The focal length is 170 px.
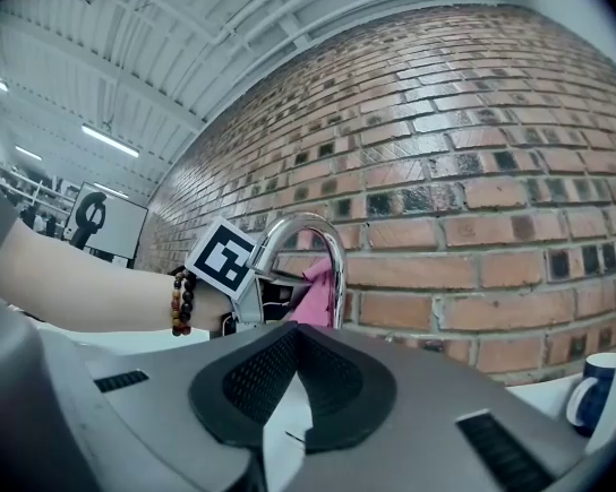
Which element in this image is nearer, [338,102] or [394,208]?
[394,208]

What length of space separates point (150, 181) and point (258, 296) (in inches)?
198.89

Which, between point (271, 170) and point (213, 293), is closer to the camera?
point (213, 293)

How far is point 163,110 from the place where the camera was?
52.62 inches

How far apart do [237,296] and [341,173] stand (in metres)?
0.330

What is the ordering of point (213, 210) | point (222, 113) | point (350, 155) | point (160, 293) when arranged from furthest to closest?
1. point (222, 113)
2. point (213, 210)
3. point (350, 155)
4. point (160, 293)

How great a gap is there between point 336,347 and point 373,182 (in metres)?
0.321

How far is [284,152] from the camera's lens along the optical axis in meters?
0.499

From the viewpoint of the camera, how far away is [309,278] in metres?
0.249

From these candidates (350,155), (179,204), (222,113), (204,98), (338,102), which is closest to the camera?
(350,155)

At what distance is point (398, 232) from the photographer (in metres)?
0.273

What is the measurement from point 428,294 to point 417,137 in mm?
305

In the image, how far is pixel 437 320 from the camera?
0.209 metres

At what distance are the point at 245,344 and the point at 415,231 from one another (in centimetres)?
28.6

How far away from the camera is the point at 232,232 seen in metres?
0.166

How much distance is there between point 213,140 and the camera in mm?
1062

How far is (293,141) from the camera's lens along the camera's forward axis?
492mm

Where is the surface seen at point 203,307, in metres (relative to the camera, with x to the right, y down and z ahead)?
(-0.117, 0.070, 0.169)

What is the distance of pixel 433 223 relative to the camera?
0.244m

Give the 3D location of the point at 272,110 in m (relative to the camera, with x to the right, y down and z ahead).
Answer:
(-0.161, -0.633, 0.654)

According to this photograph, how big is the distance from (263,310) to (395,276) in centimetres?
20.7

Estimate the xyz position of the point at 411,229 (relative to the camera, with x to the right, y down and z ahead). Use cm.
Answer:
(17.3, -2.7, 26.2)

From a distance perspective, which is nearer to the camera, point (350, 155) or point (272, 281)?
point (272, 281)
